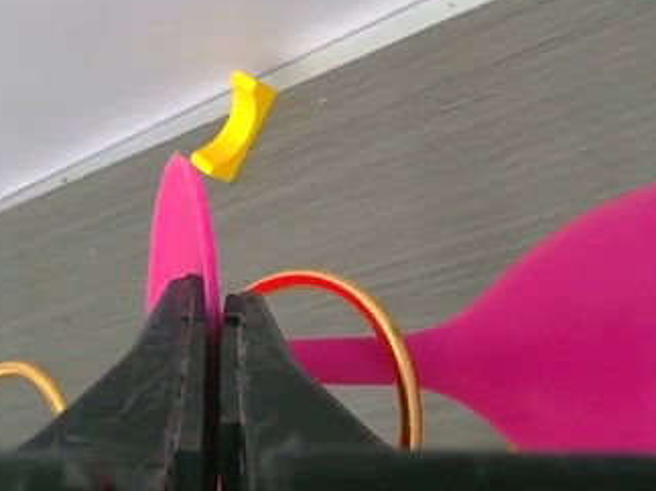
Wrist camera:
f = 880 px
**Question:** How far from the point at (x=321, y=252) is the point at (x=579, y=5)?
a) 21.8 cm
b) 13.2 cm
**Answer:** a

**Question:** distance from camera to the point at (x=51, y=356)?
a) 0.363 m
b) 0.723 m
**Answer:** b

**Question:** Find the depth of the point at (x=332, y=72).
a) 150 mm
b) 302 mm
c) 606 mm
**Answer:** c

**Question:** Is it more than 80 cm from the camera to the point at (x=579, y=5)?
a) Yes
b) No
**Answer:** b

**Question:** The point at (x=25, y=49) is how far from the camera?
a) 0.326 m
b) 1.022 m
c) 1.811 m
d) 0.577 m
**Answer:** d

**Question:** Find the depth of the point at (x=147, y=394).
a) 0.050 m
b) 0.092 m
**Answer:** b

